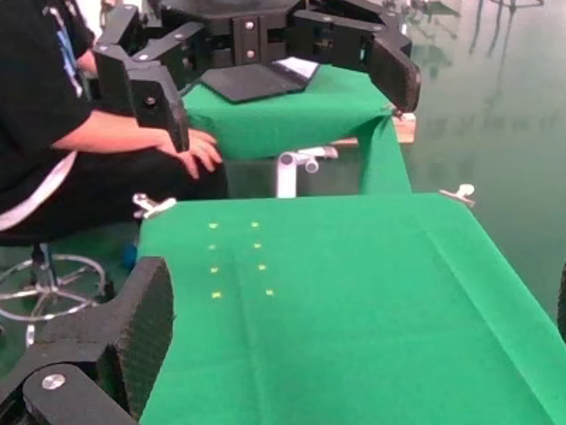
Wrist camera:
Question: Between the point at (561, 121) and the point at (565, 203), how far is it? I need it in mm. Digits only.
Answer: 714

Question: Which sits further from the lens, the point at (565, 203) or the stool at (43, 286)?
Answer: point at (565, 203)

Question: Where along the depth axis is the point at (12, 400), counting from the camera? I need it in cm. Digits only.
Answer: 10.1

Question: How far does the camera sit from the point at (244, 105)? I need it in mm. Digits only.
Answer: 1450

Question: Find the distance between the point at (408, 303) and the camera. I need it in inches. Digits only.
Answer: 32.4

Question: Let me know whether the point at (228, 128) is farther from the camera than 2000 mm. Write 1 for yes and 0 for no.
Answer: 0

